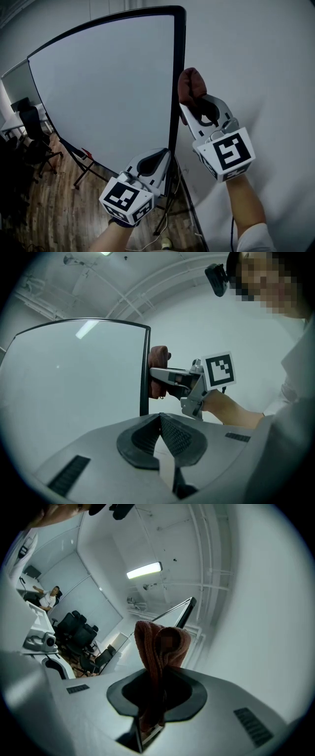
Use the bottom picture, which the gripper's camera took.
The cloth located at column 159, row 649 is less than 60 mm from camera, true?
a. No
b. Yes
a
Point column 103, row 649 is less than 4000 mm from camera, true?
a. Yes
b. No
a
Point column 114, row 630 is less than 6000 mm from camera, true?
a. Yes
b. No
a
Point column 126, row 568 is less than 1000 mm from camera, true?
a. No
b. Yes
a
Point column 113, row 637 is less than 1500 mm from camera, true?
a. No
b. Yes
a
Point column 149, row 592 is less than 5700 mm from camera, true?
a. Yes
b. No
a
